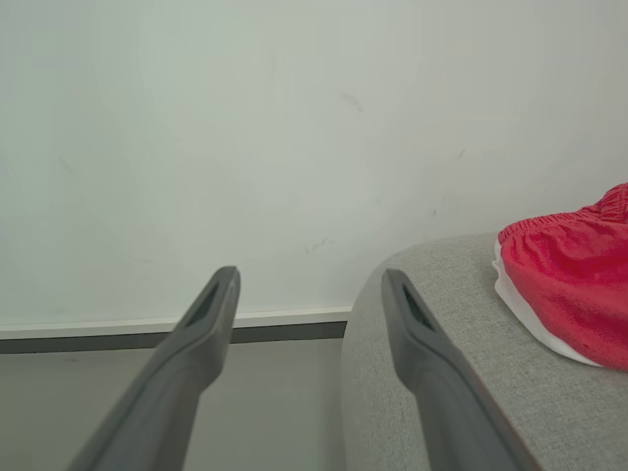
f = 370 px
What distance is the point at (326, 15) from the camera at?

The depth is 45.8 cm.

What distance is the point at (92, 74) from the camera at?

The depth is 48.3 cm.

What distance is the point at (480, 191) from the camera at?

The depth is 56.8 cm.

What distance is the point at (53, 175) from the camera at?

The depth is 54.4 cm.

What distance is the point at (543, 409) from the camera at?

The depth is 17.5 cm.

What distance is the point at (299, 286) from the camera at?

The depth is 64.8 cm.

